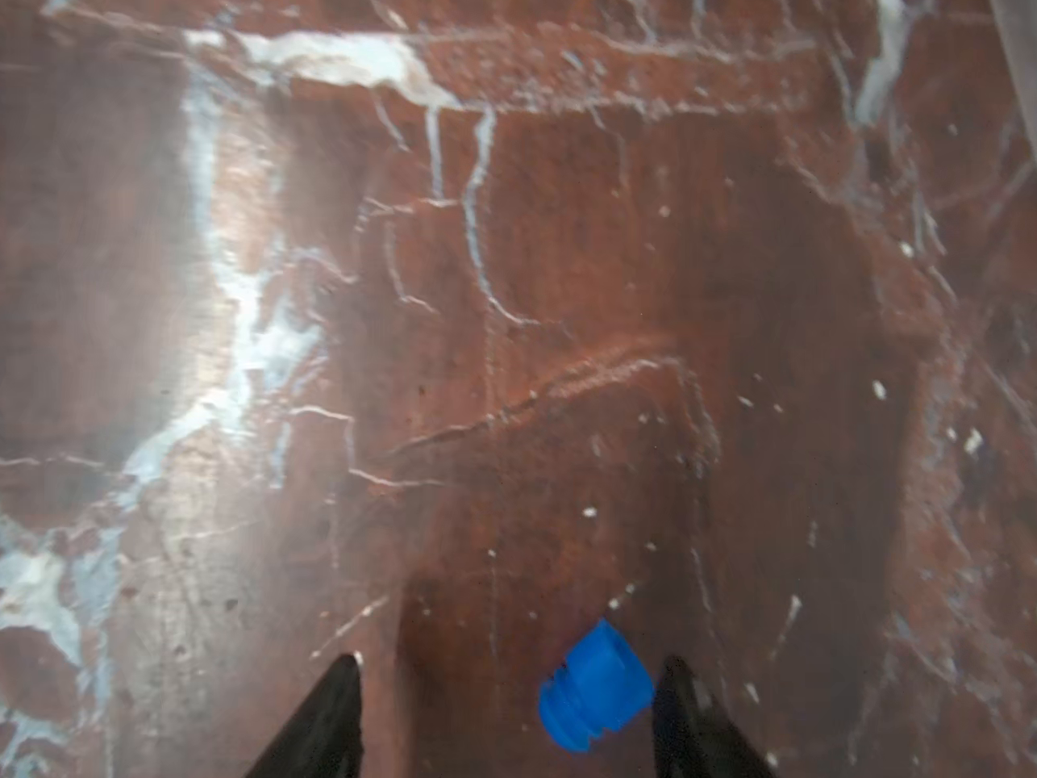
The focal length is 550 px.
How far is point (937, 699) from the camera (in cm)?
12.3
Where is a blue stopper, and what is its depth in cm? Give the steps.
Pixel: (599, 690)
Opposite edges: (550, 736), (633, 654)
Span in the image = sqrt((633 - 550)**2 + (736 - 654)**2) = 117 px
True span ~ 2.4 cm
Distance = focal length * true span / span in the image = 550 * 2.4 / 117 = 11.3 cm
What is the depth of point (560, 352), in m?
0.12
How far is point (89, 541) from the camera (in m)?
0.11
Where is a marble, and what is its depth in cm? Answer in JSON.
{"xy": [411, 273], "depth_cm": 11.4}
